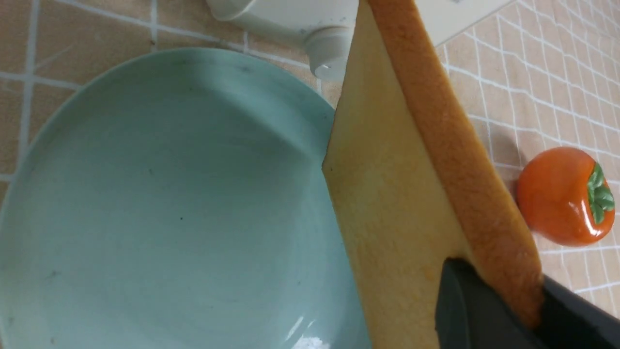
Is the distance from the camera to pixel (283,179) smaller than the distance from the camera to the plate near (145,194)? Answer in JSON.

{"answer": false}

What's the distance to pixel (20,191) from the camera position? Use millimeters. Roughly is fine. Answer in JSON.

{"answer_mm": 162}

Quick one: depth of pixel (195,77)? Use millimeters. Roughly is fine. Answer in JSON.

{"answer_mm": 210}

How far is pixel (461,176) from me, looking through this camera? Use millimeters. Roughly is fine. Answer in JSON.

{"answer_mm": 120}

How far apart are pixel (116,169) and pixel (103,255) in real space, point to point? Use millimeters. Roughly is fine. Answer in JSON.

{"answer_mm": 35}

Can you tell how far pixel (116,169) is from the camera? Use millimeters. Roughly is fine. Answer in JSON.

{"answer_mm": 182}

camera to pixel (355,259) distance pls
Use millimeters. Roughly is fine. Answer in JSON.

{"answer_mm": 208}

